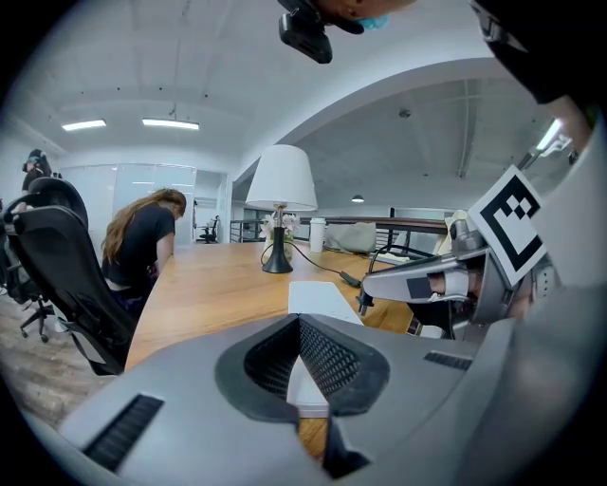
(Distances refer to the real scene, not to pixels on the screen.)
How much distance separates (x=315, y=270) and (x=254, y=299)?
25.3cm

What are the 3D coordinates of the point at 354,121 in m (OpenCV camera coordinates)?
(1.013, -2.356, 2.166)

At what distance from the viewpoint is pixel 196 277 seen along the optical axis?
1.040 ft

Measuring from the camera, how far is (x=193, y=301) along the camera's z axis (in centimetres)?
21.3

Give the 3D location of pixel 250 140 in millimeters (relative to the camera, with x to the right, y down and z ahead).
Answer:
(-1206, -2463, 2870)

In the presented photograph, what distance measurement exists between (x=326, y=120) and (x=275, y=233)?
1.686 metres

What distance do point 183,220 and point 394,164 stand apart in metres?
5.804

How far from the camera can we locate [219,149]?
10.577 ft

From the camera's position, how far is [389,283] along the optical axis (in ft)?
0.408

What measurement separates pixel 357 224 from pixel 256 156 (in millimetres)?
2717

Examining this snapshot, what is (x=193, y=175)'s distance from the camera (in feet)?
9.927

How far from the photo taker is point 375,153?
3.041m

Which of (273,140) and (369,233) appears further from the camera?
(273,140)

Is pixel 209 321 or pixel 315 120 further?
pixel 315 120

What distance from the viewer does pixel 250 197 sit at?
1.146 ft

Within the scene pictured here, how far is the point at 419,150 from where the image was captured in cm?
238.5

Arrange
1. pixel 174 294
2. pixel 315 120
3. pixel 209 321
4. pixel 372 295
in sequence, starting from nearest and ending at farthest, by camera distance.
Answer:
1. pixel 372 295
2. pixel 209 321
3. pixel 174 294
4. pixel 315 120

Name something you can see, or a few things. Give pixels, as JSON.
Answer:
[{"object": "person", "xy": [142, 238]}]
